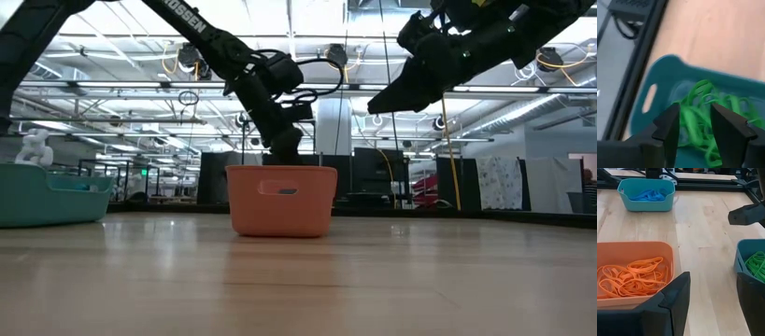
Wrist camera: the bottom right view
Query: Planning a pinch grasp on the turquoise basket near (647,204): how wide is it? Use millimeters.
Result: Something like 141 millimeters.
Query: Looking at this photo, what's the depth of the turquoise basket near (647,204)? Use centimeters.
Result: I'd say 42.6 centimeters.
